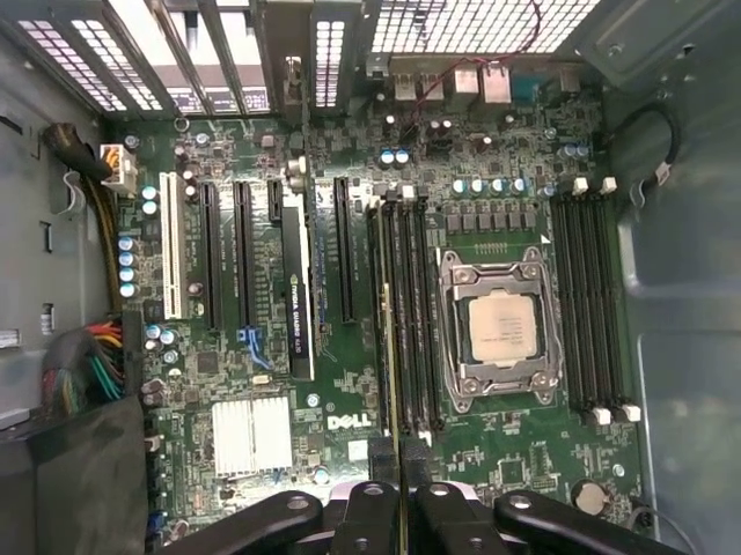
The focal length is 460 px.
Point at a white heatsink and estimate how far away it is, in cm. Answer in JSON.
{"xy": [249, 434], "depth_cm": 26.5}
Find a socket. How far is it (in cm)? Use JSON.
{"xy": [499, 327], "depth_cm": 28.9}
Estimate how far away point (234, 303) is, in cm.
27.8
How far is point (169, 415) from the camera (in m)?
0.27
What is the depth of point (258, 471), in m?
0.27
